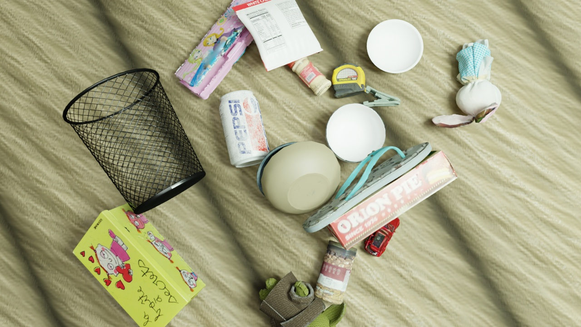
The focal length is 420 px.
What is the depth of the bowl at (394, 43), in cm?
83.8
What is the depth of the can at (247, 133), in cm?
80.7
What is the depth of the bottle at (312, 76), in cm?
83.7
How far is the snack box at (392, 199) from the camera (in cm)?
76.6
